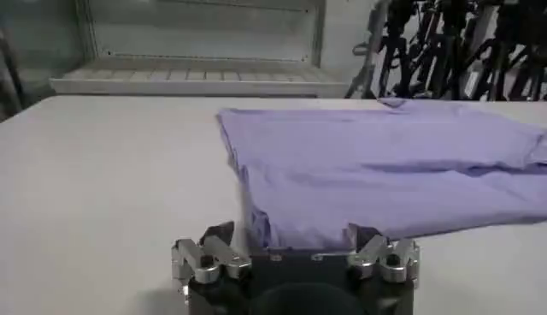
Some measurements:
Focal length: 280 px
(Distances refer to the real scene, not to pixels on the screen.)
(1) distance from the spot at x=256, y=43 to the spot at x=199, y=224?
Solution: 1.120 m
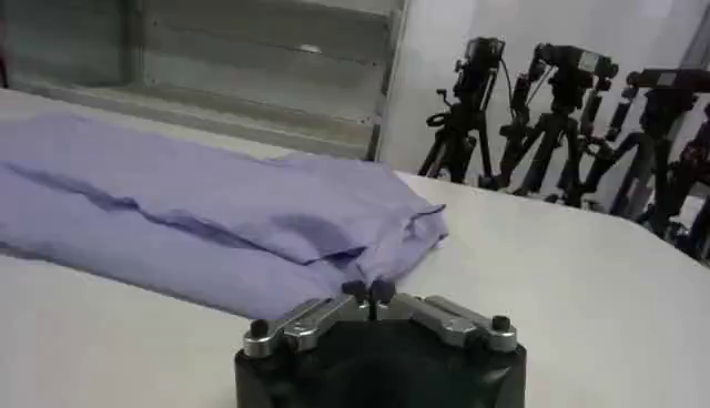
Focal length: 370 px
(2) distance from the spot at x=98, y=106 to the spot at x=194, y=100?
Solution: 0.277 m
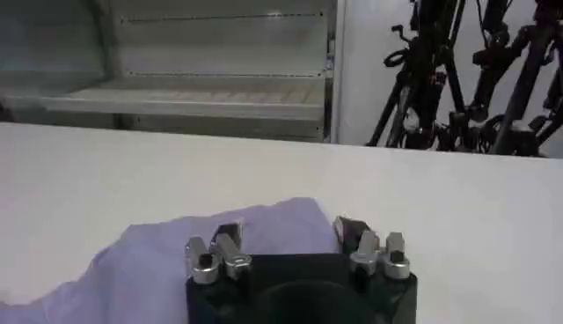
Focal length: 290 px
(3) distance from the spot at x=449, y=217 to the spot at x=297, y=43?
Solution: 0.932 m
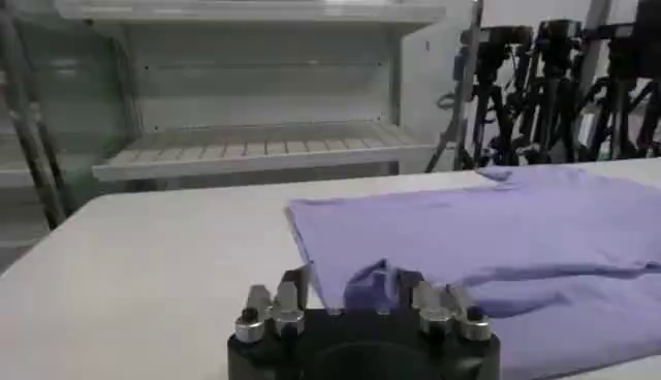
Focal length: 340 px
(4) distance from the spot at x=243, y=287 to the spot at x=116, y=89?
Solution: 1.037 m
